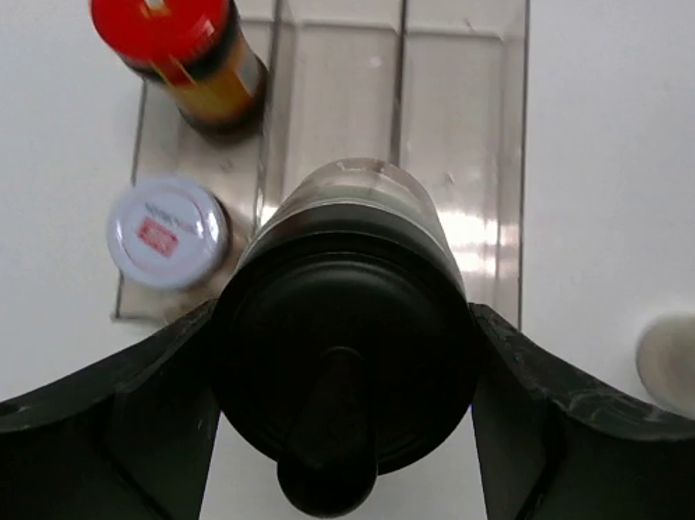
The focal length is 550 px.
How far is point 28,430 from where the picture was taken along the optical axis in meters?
0.062

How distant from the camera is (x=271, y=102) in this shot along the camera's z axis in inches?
15.62

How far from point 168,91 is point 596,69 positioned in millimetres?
297

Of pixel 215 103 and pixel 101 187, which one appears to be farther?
pixel 101 187

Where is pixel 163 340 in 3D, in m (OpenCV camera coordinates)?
(-0.037, 0.016, 0.112)

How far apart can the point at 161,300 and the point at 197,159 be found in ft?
0.339

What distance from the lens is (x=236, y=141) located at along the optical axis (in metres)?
0.396

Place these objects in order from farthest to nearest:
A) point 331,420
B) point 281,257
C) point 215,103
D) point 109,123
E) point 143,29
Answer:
1. point 109,123
2. point 215,103
3. point 143,29
4. point 281,257
5. point 331,420

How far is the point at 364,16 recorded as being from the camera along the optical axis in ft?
1.314

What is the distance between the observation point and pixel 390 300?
11.2 cm

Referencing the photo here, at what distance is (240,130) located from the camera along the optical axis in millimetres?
396

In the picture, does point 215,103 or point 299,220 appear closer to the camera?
point 299,220

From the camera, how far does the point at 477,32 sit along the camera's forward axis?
396mm

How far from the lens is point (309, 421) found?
0.088 meters

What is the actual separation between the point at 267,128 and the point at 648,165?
0.899 ft

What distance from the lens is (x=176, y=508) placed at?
0.351 feet

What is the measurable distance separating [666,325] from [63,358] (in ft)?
1.351

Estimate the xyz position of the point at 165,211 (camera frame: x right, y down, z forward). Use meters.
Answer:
(-0.096, -0.026, 0.292)

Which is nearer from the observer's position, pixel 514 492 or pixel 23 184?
pixel 514 492

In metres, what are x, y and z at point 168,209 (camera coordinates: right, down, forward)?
(-0.094, -0.027, 0.292)

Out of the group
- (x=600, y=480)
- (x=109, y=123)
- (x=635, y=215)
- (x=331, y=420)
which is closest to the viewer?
(x=600, y=480)

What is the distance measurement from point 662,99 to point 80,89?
0.425 m

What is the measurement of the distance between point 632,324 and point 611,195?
91 mm
